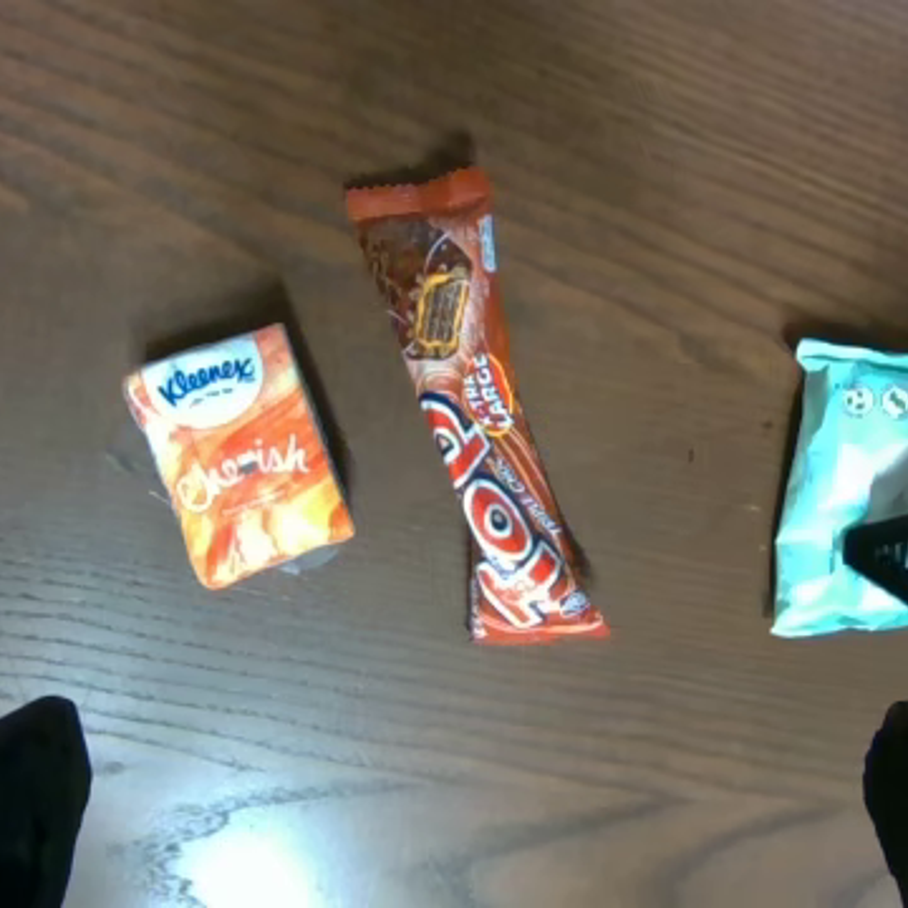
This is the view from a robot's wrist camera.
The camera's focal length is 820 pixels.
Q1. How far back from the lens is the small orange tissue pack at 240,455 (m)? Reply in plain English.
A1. It's about 0.257m away.

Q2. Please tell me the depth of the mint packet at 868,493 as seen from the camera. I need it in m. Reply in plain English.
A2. Around 0.336m.

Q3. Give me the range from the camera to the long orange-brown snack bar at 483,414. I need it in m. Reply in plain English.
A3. Roughly 0.288m.

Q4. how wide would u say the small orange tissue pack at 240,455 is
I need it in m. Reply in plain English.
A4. I'd estimate 0.052m.

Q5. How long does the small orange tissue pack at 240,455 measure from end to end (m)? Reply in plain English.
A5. It comes to about 0.073m.

